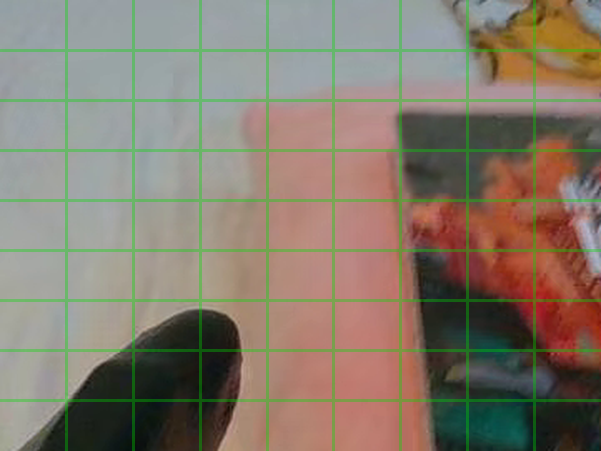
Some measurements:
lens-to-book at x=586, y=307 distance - 0.19 metres.
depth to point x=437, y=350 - 0.19 metres.
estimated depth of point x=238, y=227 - 0.43 metres.
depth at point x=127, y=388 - 0.07 metres.
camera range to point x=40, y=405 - 0.32 metres.
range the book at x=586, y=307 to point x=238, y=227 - 0.26 metres.
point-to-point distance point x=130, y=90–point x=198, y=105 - 0.05 metres.
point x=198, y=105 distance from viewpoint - 0.54 metres.
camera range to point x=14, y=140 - 0.48 metres.
